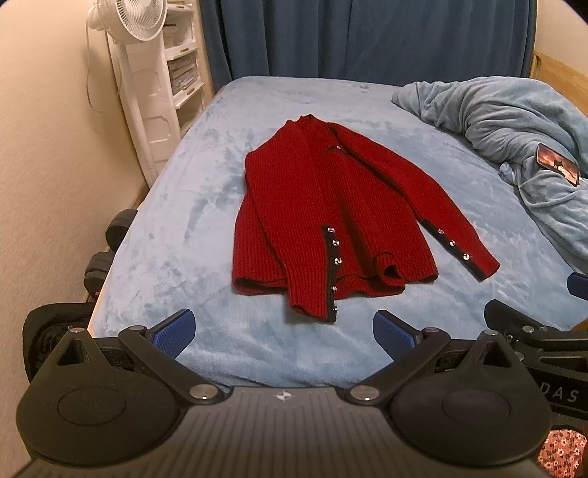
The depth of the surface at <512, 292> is 376 mm.
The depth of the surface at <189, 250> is 440 mm.
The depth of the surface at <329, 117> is 883 mm.
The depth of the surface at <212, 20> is 1047 mm.
